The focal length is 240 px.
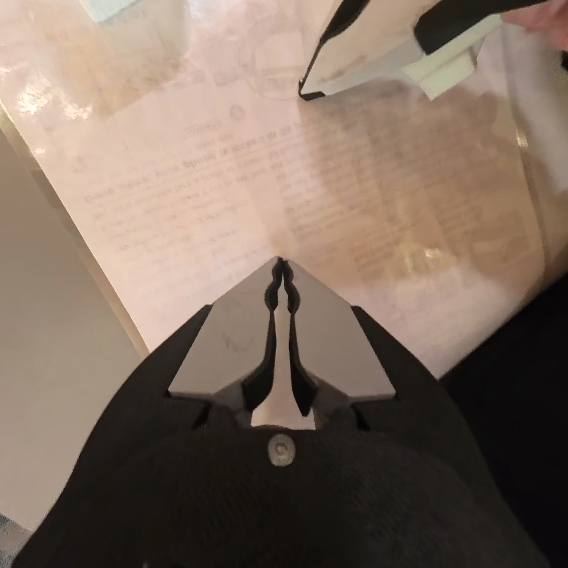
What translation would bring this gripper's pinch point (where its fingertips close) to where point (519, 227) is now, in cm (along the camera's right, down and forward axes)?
(17.0, -2.6, 2.0)

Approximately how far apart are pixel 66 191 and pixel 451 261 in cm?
23.8

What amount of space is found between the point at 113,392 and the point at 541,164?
329 mm

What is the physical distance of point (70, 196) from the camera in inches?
4.94

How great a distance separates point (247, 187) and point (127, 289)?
0.303ft

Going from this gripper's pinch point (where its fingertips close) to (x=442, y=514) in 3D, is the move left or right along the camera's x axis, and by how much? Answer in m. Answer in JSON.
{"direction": "right", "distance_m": 0.028}

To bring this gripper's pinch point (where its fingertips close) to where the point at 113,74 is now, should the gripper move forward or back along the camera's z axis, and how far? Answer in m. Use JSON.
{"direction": "back", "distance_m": 0.034}

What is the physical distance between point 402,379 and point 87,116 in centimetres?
18.1

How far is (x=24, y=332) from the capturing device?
0.439 ft

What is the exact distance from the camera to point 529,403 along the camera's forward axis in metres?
0.14

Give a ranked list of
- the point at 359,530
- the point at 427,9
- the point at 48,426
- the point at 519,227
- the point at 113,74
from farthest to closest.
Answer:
the point at 519,227
the point at 48,426
the point at 113,74
the point at 427,9
the point at 359,530

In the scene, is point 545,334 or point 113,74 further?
point 545,334

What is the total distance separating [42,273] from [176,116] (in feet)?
0.37

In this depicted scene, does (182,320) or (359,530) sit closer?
(359,530)

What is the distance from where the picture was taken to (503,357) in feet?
0.56

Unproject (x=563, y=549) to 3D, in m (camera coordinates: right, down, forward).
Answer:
(0.126, 0.119, 0.107)

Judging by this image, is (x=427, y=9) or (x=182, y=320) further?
(x=182, y=320)

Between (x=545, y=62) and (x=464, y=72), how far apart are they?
11.2 centimetres

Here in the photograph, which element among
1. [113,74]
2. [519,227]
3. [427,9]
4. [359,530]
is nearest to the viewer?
[359,530]

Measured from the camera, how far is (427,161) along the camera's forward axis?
15.6cm

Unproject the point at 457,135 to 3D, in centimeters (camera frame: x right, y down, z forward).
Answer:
(11.5, -9.8, 15.7)

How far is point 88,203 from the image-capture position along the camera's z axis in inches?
5.02

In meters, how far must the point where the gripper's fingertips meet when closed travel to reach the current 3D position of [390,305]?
0.08

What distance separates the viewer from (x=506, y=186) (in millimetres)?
167

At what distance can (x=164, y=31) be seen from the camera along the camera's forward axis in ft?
0.39

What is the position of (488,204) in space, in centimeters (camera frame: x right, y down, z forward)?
(14.3, -5.6, 16.6)

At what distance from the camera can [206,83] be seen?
0.13 meters
